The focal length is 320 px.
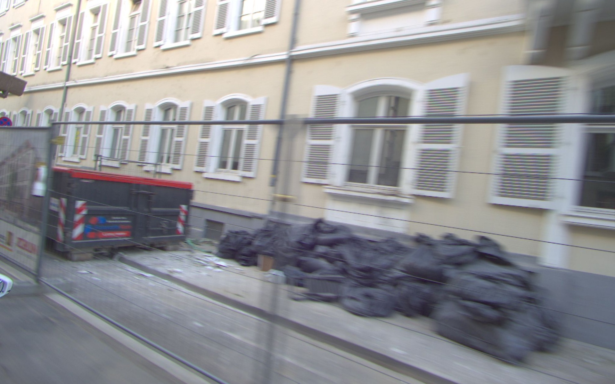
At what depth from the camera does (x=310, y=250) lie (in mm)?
6439

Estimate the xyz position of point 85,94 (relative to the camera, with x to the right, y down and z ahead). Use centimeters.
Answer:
(-908, -416, 1286)

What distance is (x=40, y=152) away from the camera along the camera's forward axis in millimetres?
4020

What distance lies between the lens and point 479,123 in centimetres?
151

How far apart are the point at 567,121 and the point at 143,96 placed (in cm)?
1211

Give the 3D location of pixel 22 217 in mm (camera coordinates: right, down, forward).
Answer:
(-3777, 219, 4166)

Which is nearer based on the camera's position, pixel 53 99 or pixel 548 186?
pixel 548 186

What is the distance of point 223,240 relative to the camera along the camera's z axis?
8.15 metres

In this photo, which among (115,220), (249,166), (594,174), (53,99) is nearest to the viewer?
(115,220)

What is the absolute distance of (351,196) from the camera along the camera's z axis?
6536 mm

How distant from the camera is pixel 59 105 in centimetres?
1394

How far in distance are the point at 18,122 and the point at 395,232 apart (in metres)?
19.7

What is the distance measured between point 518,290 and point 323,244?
3.20 meters

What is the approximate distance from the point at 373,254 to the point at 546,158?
3139mm

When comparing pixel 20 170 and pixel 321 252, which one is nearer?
pixel 20 170

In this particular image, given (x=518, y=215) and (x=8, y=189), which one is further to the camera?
(x=518, y=215)

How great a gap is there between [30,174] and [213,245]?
4.67 m

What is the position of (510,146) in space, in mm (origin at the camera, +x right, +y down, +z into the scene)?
(3359, -866, 5269)

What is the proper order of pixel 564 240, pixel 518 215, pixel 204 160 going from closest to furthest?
pixel 564 240
pixel 518 215
pixel 204 160

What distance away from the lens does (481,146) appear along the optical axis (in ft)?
18.2

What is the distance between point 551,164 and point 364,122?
4698 millimetres

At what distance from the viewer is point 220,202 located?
8616mm

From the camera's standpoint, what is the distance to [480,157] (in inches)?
218
